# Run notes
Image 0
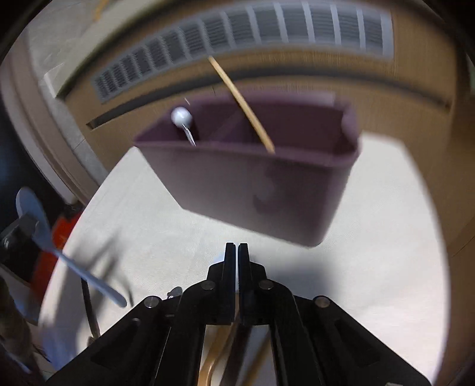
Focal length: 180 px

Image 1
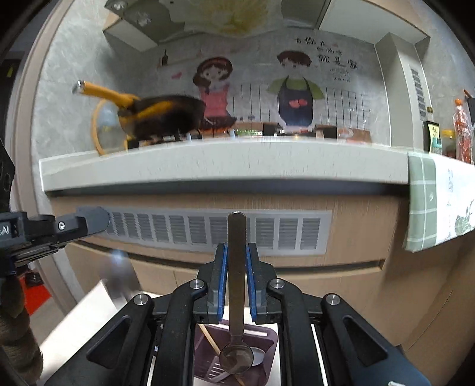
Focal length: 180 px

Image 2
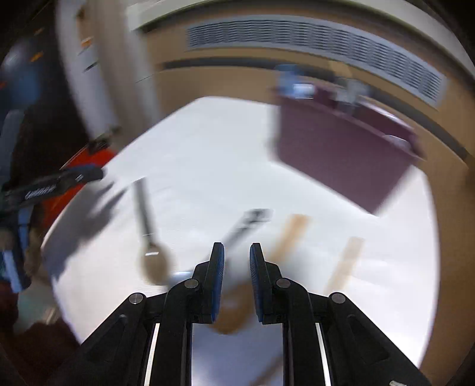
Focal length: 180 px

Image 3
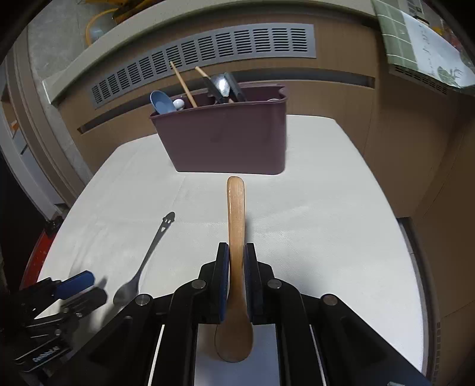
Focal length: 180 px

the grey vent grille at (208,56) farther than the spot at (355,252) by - 14 cm
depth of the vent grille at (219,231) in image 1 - 30 cm
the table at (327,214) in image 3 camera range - 19 cm
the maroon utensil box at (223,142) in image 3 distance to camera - 23 cm
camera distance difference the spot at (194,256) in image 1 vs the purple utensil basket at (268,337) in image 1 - 15 cm
